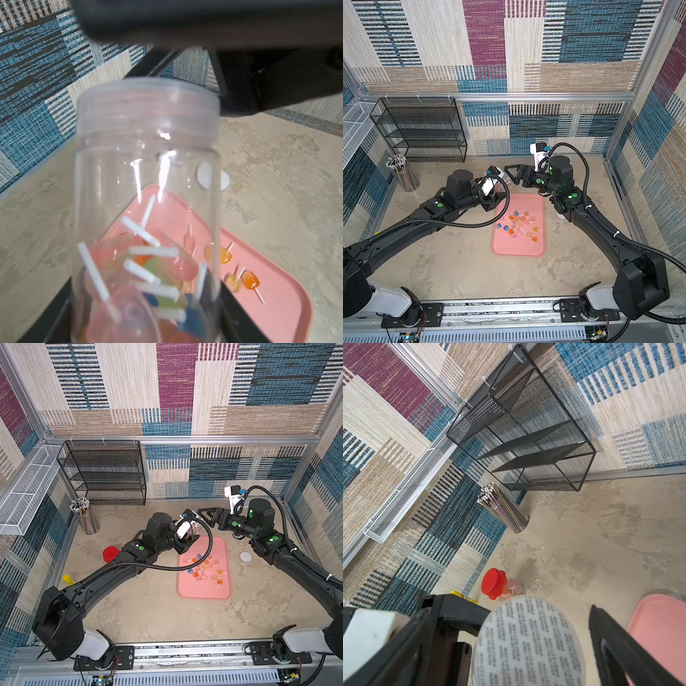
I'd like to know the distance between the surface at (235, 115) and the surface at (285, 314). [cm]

31.1 centimeters.

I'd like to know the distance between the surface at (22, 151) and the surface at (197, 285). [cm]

53.2 centimeters.

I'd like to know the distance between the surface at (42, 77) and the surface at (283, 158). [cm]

58.1 centimeters.

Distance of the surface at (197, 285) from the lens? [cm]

6.8 centimeters.

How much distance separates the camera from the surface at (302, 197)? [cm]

41.2 centimeters.

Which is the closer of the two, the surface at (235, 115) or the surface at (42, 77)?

The surface at (235, 115).

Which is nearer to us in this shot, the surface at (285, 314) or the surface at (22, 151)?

The surface at (285, 314).

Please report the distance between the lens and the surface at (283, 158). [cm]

47.2 centimeters.

